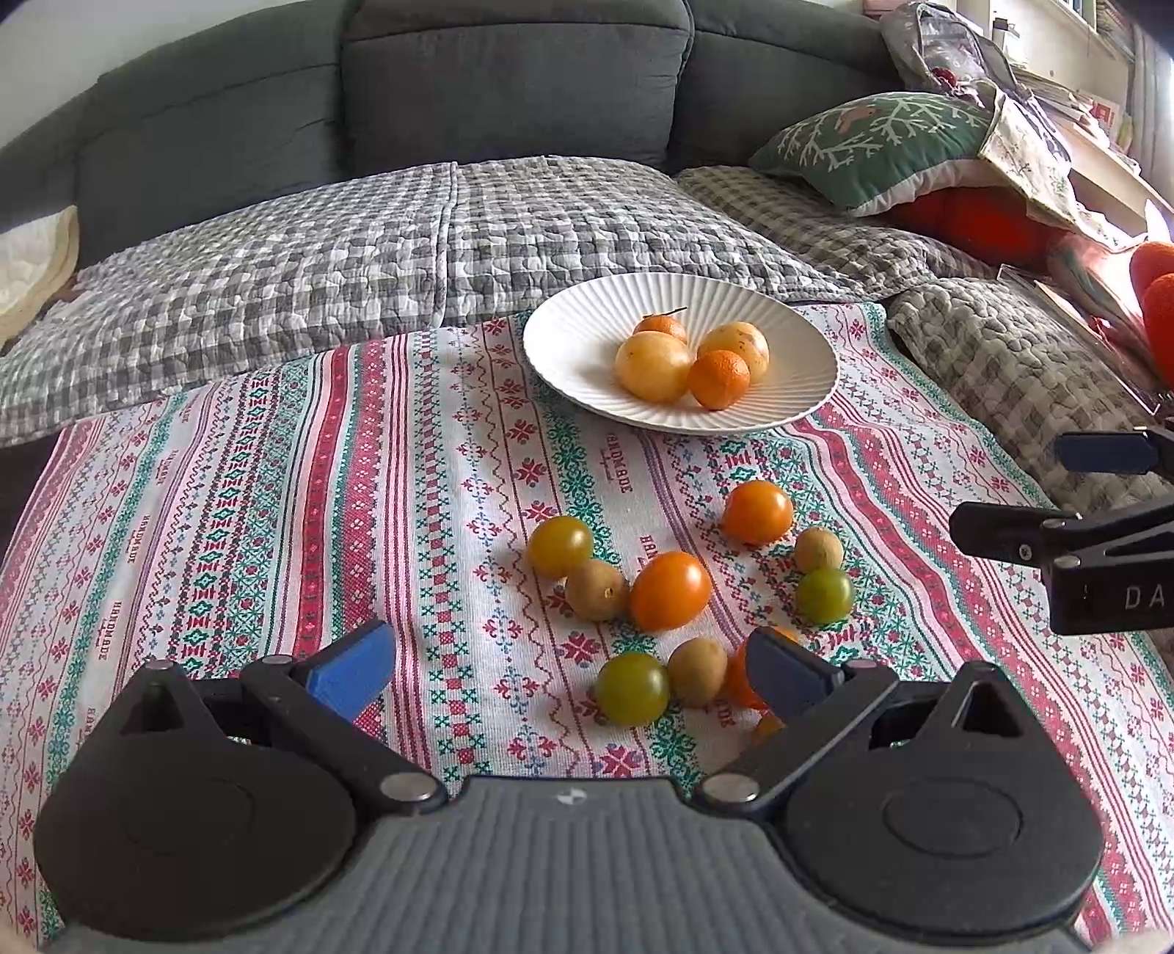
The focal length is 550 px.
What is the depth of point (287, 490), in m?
0.298
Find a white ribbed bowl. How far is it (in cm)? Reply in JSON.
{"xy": [572, 339], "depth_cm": 37.6}
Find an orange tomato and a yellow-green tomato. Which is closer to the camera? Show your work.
Orange tomato: at (670, 594), depth ~ 22.6 cm
Yellow-green tomato: at (633, 680), depth ~ 20.1 cm
Compare the depths: 20.1 < 22.6
Answer: yellow-green tomato
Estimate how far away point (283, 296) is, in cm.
39.3
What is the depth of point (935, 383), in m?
0.398
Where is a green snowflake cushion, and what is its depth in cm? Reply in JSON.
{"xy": [882, 150], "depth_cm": 45.9}
